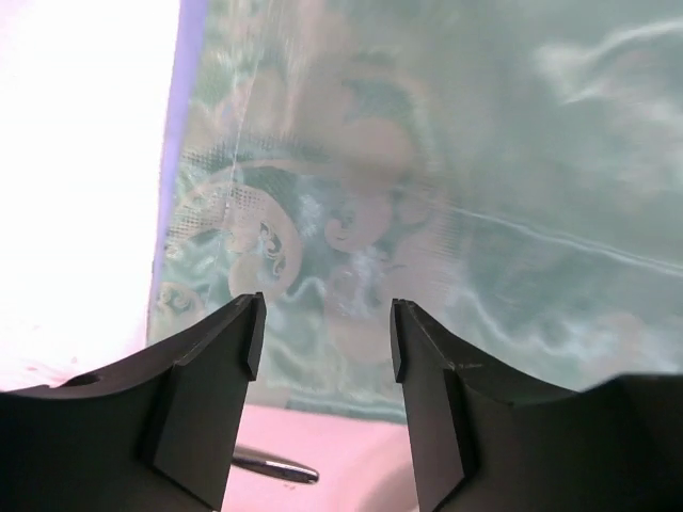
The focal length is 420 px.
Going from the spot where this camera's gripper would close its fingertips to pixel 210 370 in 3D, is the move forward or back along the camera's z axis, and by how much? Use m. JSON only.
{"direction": "back", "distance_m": 0.049}

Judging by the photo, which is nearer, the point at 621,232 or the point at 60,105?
the point at 60,105

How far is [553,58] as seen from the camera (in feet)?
0.639

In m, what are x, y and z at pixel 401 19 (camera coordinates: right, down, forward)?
(0.027, -0.106, 0.183)

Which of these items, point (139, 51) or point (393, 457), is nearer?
point (139, 51)

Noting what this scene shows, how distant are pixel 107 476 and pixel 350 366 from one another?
204mm

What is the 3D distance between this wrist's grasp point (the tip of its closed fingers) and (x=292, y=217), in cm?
8.1

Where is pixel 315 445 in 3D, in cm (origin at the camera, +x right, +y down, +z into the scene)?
(-1.8, 13.0, 29.3)

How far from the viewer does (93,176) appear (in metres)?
0.208

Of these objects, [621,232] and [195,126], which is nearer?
[195,126]

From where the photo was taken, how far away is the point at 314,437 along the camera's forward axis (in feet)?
0.953

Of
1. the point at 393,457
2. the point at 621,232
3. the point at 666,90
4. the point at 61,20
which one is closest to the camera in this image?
the point at 61,20

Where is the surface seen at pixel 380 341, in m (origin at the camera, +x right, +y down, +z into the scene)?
(0.024, 0.050, 0.254)

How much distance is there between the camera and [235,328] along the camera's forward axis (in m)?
0.121

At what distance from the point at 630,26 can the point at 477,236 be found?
0.118 m

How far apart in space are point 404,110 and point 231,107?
0.081 metres

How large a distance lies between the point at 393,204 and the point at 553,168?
85 millimetres

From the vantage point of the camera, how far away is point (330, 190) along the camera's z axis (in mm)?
212

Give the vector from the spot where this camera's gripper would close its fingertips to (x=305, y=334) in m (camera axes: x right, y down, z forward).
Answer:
(-0.015, 0.027, 0.098)

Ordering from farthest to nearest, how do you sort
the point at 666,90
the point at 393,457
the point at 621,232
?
the point at 393,457 > the point at 621,232 > the point at 666,90

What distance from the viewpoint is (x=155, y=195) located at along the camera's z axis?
214mm

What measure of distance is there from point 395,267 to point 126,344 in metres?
0.165

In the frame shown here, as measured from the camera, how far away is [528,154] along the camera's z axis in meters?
0.212

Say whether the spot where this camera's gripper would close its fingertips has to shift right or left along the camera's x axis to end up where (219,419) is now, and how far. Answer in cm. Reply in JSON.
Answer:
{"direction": "left", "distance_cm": 2.5}

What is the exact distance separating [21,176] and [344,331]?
0.185 m

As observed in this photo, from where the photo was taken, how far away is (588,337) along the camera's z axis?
0.872 ft

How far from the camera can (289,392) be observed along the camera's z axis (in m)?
0.260
